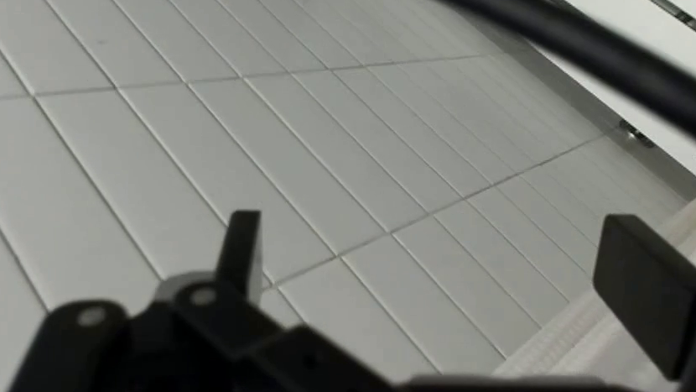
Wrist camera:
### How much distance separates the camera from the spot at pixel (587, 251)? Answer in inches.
29.1 in

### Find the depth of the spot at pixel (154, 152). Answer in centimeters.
49.1 cm

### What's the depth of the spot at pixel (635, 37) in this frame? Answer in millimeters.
1070 mm

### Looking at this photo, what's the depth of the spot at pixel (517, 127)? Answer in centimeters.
94.0 cm

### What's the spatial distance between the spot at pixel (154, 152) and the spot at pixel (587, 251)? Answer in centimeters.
51.2 cm

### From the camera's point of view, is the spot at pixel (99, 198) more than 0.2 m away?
yes

